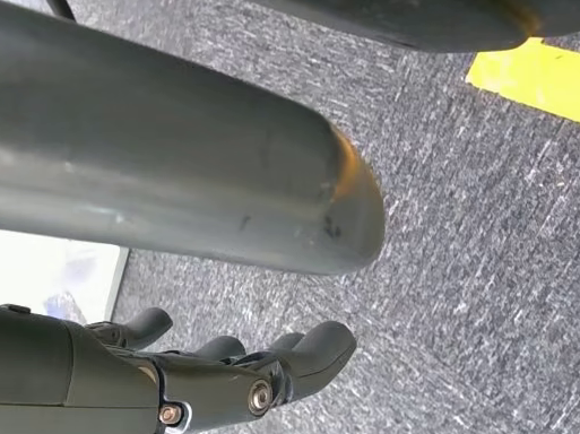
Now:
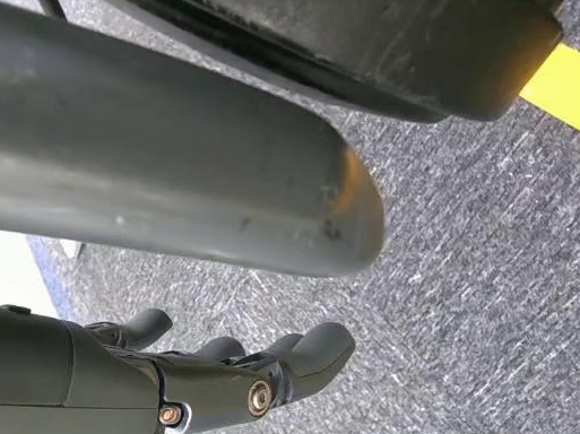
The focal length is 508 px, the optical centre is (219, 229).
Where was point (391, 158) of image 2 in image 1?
[412, 189]
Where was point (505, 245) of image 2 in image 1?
[551, 259]
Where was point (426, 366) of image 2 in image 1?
[491, 403]
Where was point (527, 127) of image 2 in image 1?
[548, 135]
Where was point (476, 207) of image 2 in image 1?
[511, 224]
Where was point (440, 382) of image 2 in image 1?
[509, 419]
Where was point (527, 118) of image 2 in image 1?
[546, 126]
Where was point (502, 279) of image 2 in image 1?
[555, 296]
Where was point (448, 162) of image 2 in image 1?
[472, 183]
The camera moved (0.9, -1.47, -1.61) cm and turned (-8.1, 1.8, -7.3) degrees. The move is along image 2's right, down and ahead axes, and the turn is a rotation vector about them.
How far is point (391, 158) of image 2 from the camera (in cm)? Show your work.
Match in image 1: (412, 189)
Lens distortion: small
With the camera's turn undone = (412, 189) rotated by (8.1, -1.8, 7.3) degrees = (405, 141)
Shift in y = 141 - 158 = -17 px
Pixels from centre = 141 - 229 = -88 px
Depth = (focal length * move down - pixels from centre * move ahead) / shift = (508 * (-1.47) - (-88) * (-1.61)) / (-17) = (-746.76 - 141.68) / (-17) = -888.44 / (-17) = 52.3 cm
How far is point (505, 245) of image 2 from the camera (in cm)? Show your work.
Match in image 1: (551, 259)
Lens distortion: small
With the camera's turn undone = (551, 259) rotated by (8.1, -1.8, 7.3) degrees = (526, 227)
Shift in x = 526 - 505 = 21 px
Pixels from centre = 526 - 219 = 307 px
Depth = (focal length * move right - pixels from centre * move ahead) / shift = (508 * 0.9 - 307 * (-1.61)) / 21 = (457.2 - (-494.27)) / 21 = 951.47 / 21 = 45.3 cm
